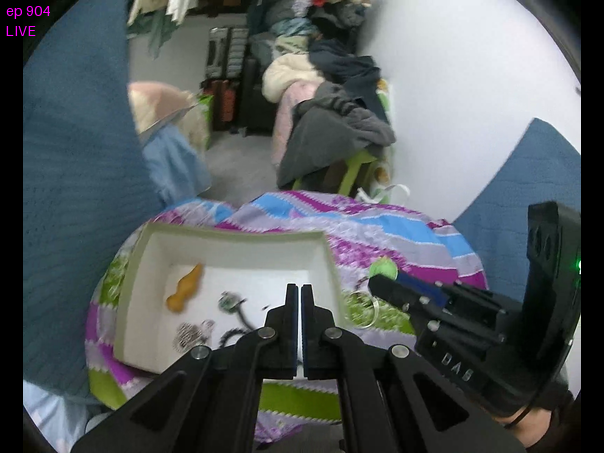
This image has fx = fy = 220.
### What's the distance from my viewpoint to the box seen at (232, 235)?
About 0.257 m.

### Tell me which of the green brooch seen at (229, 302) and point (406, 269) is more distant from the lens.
Point (406, 269).

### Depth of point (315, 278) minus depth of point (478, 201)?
About -0.110 m.

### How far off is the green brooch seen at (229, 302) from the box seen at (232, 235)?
About 0.107 m.

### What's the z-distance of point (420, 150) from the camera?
About 0.718 m.

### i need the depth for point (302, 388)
About 0.236 m.

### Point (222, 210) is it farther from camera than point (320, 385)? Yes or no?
Yes.

